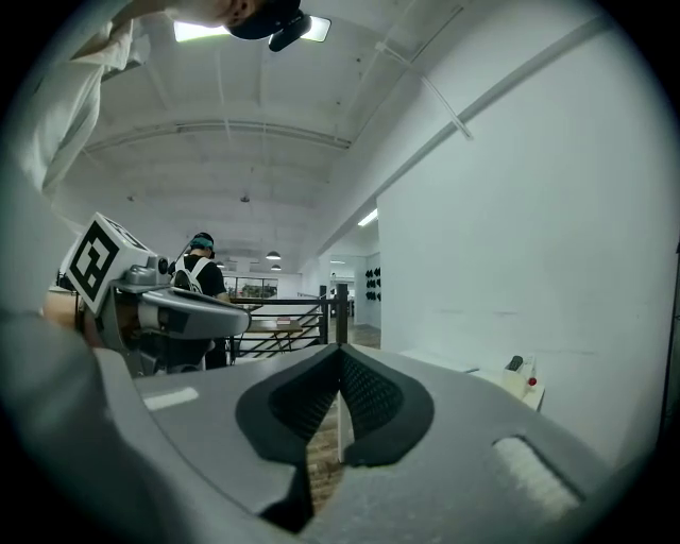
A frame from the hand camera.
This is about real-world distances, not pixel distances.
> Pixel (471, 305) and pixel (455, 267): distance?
218 mm.
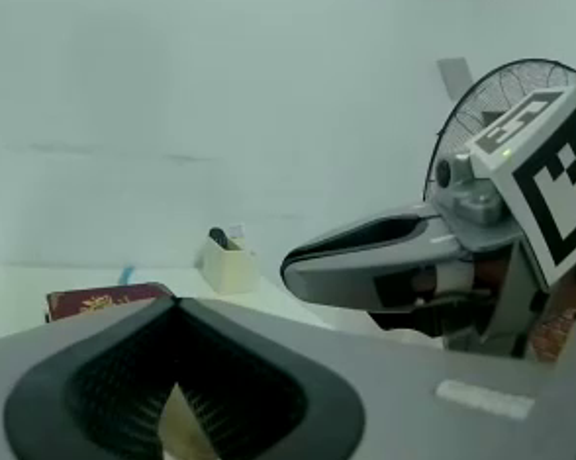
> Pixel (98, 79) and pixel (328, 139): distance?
701 mm.
